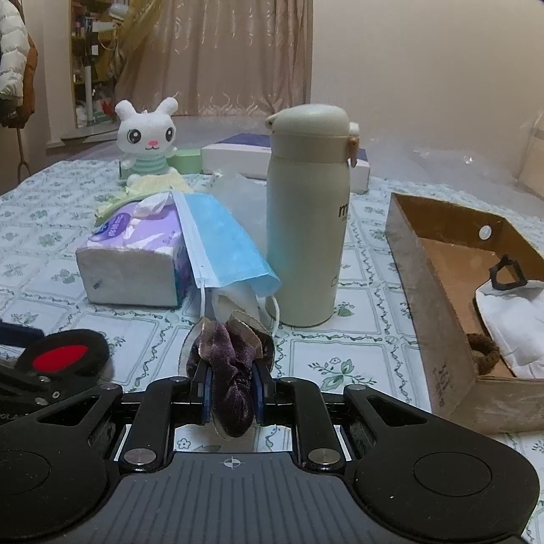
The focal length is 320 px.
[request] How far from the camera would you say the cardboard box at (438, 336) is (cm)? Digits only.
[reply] 20.4
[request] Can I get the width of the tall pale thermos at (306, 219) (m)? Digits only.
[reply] 0.063
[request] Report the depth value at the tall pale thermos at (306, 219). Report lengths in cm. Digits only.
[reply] 22.2
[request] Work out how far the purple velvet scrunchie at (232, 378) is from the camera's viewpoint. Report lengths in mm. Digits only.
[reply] 121
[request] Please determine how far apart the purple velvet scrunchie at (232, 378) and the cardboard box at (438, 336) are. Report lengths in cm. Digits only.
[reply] 18.0
